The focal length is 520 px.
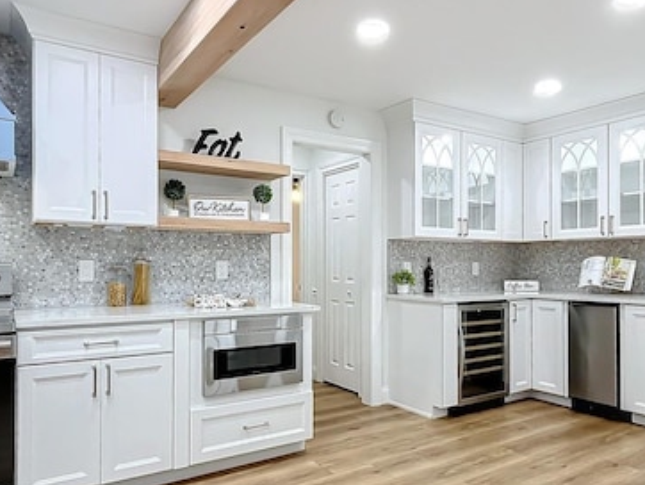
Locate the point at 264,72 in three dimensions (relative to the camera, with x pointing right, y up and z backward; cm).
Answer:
(-38, 111, -363)

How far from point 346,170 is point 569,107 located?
1928mm

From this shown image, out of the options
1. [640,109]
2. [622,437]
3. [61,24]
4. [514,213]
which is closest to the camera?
[61,24]

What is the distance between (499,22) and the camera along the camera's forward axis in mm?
2921

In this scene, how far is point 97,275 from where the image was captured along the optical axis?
3.16 meters

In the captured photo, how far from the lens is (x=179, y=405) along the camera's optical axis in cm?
275

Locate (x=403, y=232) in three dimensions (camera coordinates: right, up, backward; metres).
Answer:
(0.66, 0.06, -4.29)

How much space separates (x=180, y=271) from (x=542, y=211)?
3179 mm

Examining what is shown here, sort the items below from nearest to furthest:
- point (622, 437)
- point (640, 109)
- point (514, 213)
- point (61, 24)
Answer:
point (61, 24) → point (622, 437) → point (640, 109) → point (514, 213)

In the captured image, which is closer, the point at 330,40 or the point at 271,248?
the point at 330,40

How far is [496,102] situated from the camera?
4289mm

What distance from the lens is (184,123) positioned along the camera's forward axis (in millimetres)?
3570

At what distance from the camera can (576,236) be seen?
4.41 meters

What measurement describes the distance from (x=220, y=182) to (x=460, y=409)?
2.54 metres

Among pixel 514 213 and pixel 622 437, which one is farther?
pixel 514 213

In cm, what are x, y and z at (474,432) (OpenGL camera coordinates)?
(107, -134, -356)

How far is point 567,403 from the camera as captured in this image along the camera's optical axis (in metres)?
4.22

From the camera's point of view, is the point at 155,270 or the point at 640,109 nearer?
the point at 155,270

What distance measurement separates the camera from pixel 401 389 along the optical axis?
167 inches

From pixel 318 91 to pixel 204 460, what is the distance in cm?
269

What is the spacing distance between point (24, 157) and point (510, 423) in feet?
11.9

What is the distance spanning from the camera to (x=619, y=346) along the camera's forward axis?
3.80 metres

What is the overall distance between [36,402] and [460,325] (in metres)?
2.89
